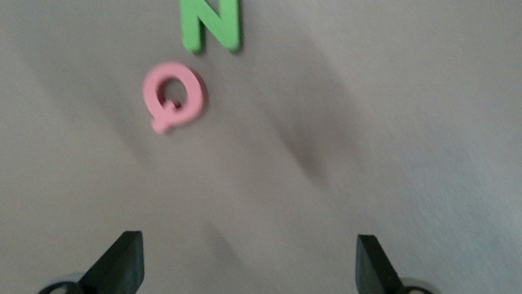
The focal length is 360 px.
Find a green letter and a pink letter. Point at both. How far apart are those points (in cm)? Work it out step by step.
Green letter: pixel (198, 14), depth: about 18.3 cm
Pink letter: pixel (169, 114), depth: about 19.4 cm
Difference in the image plane: about 5.4 cm
Depth difference = 19.4 - 18.3 = 1.1 cm
Total distance = sqrt(difference in the image plane^2 + depth difference^2) = sqrt(5.4^2 + 1.1^2) = 5.5 cm
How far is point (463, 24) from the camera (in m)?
0.173
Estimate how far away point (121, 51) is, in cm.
19.9
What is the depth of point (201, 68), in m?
0.195
